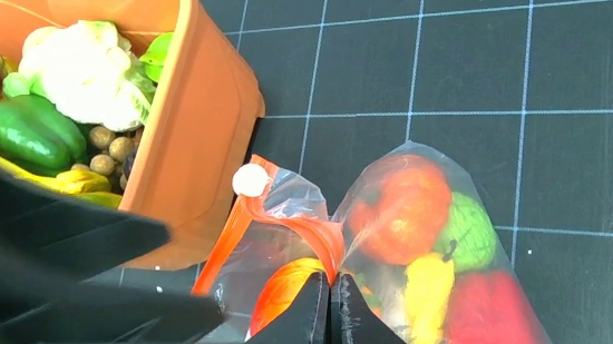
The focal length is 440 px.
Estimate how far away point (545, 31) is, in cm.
40.2
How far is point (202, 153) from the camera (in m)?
0.380
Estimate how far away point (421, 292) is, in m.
0.342
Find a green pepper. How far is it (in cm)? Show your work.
Pixel: (22, 127)
Edges: (13, 160), (56, 110)
Size in pixels = √((56 - 13)² + (160 - 110)²) = 66 px
Real size ≈ 6.4 cm
Distance from the camera = focal length × real size / size in pixels = 440 × 6.4 / 66 = 42.7 cm
